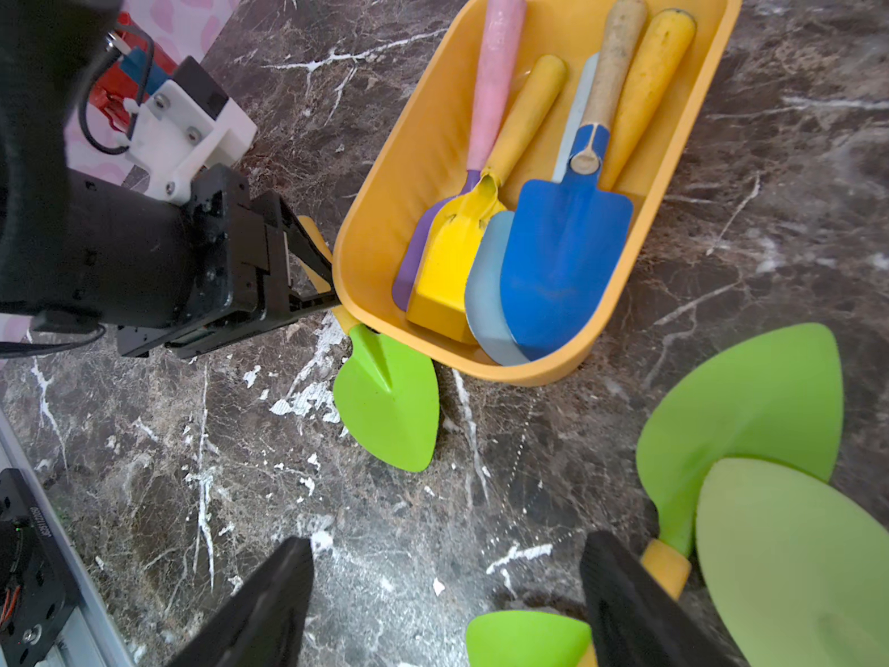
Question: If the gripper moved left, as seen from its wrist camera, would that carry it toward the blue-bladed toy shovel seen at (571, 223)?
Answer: no

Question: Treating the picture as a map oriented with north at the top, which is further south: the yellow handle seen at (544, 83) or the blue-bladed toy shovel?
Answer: the blue-bladed toy shovel

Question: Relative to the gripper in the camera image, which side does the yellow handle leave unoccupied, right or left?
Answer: left

